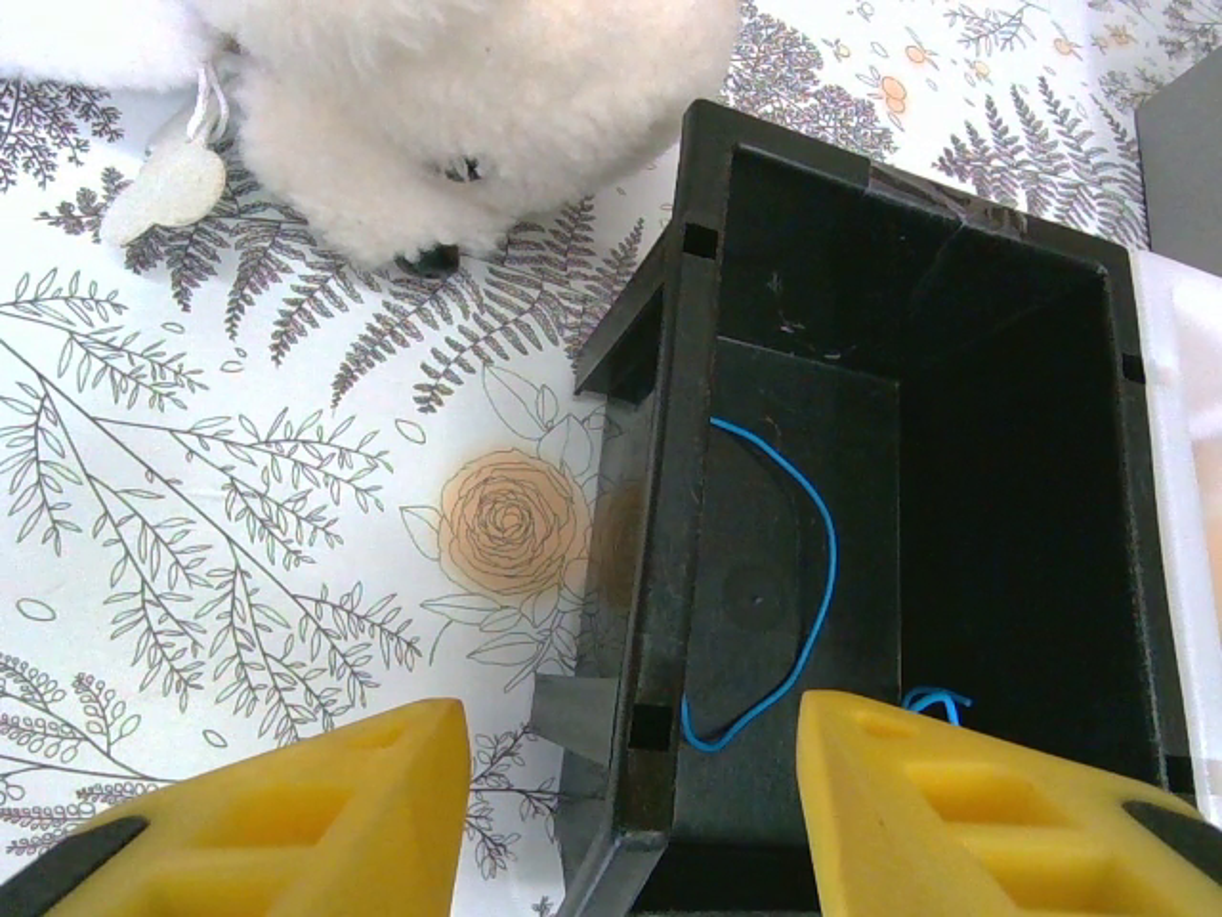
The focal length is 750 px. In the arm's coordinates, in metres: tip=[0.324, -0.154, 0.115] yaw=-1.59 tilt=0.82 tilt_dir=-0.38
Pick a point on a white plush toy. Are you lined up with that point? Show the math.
White plush toy: at (417, 125)
Spot straight below the gripper: (490, 712)
Gap right in the picture ≈ -0.031 m
Gap up in the picture ≈ 0.112 m
Picture right, in the arm's axes = (cos(yaw), sin(yaw)) = (cos(-1.59), sin(-1.59)) = (-0.019, -1.000)
Picture up, in the arm's axes = (-sin(yaw), cos(yaw)) = (1.000, -0.019)
Move = gap right × picture right + gap up × picture up = -0.031 × (-0.019, -1.000) + 0.112 × (1.000, -0.019) = (0.113, 0.029) m
Goal = tip + move = (0.324, -0.154) + (0.113, 0.029) = (0.437, -0.125) m
Length of the move = √(0.113² + 0.029²) = 0.117 m
Lined up (within 0.02 m)? 0.117 ≥ 0.02, so no
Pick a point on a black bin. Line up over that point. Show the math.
Black bin: at (930, 344)
Spot straight below the gripper: (490, 712)
Gap right in the picture ≈ 0.121 m
Gap up in the picture ≈ 0.100 m
Picture right, in the arm's axes = (cos(yaw), sin(yaw)) = (cos(-1.59), sin(-1.59)) = (-0.019, -1.000)
Picture up, in the arm's axes = (-sin(yaw), cos(yaw)) = (1.000, -0.019)
Move = gap right × picture right + gap up × picture up = 0.121 × (-0.019, -1.000) + 0.100 × (1.000, -0.019) = (0.098, -0.123) m
Goal = tip + move = (0.324, -0.154) + (0.098, -0.123) = (0.422, -0.277) m
Length of the move = √(0.098² + (-0.123)²) = 0.157 m
Already lined up (within 0.02 m)? 0.157 ≥ 0.02, so no
